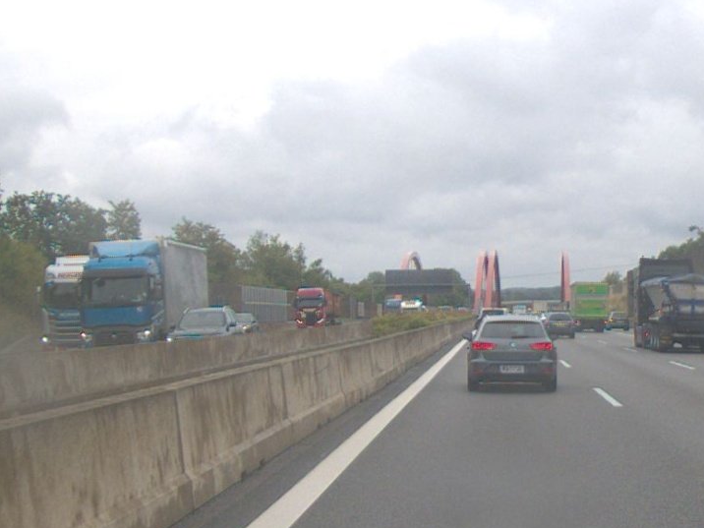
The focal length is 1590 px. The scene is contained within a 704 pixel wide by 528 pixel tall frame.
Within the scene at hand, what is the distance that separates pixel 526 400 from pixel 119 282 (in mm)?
32523

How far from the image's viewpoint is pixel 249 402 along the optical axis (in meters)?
15.2

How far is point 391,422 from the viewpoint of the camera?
70.2 feet

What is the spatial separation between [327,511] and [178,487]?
1105mm

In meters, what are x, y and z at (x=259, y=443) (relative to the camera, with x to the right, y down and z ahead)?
(-0.87, 1.63, 15.25)

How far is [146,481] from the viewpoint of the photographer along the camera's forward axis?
10.7 metres

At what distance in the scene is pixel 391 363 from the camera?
3395 cm

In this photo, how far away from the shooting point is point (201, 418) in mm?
12873

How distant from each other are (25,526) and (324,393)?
13.4 m

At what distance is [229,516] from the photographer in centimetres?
1167

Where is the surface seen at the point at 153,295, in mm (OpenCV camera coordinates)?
(-6725, 1027, 55420)

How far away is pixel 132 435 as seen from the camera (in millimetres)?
10539

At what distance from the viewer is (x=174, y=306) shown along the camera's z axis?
2258 inches

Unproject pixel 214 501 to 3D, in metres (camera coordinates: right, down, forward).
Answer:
(-1.06, 1.77, 12.54)

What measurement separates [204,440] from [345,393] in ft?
35.7

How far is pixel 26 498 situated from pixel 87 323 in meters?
57.7

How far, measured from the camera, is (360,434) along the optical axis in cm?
1941

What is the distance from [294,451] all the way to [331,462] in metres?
1.44
